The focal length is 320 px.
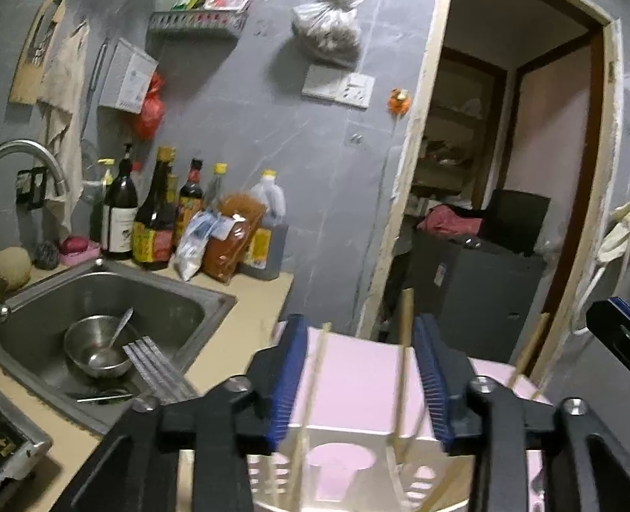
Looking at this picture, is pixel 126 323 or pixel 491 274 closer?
pixel 126 323

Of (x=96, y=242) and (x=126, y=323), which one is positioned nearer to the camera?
(x=126, y=323)

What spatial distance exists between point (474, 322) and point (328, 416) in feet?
3.632

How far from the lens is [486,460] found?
0.052 metres

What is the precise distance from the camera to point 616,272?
0.699 metres

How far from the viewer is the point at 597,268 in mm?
727

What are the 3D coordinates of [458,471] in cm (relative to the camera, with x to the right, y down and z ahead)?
(9.3, 15.3, 17.2)

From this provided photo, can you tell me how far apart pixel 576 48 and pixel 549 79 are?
0.975 feet

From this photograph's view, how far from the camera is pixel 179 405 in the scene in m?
0.082

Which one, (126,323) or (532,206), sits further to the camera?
(532,206)

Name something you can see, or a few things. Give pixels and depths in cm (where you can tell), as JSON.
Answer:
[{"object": "steel bowl", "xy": [93, 342], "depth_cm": 53.2}, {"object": "white utensil holder", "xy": [356, 474]}, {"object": "sink", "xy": [188, 301], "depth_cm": 58.8}, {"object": "spoon", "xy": [119, 327], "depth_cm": 57.3}]

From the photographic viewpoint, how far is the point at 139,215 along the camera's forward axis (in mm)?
629

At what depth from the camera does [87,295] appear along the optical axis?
1.817 feet

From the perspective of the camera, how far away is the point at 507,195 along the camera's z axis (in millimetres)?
1453

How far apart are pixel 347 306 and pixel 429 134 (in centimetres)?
159.0

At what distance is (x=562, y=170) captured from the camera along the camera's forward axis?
1.128m

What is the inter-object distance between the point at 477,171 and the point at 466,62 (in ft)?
2.560

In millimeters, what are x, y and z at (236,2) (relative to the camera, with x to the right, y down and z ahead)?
(-226, -634, 620)
